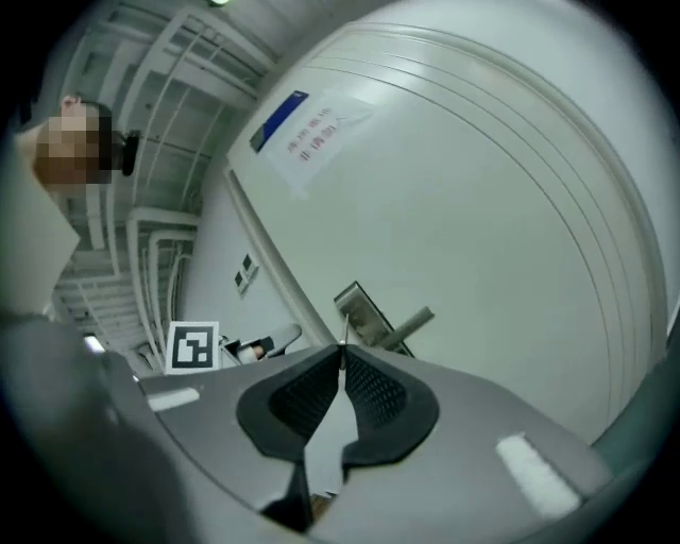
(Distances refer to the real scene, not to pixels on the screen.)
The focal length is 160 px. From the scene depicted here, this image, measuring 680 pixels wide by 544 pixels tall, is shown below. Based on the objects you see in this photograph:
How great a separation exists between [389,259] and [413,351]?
18.5 centimetres

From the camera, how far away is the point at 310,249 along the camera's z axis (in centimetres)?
36.7

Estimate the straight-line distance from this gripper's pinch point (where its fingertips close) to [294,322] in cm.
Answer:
41.1

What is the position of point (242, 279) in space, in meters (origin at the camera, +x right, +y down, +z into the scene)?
(-0.411, 0.049, 0.598)

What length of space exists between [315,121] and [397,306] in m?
0.533

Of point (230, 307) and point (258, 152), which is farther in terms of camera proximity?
point (230, 307)

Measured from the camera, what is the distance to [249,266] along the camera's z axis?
0.568m

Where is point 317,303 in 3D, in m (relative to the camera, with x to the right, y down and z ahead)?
(-0.058, 0.081, 0.359)

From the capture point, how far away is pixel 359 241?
32.0 centimetres

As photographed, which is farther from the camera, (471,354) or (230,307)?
(230,307)

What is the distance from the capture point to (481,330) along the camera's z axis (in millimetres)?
226

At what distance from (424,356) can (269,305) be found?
19.45 inches

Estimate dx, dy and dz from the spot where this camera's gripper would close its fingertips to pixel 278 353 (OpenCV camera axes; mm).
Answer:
(-86, 72, 103)

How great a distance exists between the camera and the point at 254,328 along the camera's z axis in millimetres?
589

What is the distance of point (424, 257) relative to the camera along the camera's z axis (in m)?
0.271

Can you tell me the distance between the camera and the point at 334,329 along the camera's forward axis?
34.1 cm

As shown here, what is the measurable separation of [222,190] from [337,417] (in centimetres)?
113.7

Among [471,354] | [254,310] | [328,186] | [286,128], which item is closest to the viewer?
[471,354]

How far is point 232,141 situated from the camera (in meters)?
0.674

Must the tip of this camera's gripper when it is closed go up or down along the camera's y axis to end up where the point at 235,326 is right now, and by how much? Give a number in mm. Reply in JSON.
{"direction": "down", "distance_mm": 234}

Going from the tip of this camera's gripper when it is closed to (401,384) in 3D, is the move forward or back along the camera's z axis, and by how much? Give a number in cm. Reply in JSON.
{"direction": "back", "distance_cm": 4.9}

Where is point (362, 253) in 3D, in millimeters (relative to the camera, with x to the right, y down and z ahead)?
(41, -30, 317)

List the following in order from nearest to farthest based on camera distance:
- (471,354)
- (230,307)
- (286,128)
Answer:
(471,354) < (286,128) < (230,307)

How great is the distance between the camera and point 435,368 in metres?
0.067

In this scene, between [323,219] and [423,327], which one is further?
[323,219]

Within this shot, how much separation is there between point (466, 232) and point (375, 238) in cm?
17.0

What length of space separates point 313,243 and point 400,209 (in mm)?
199
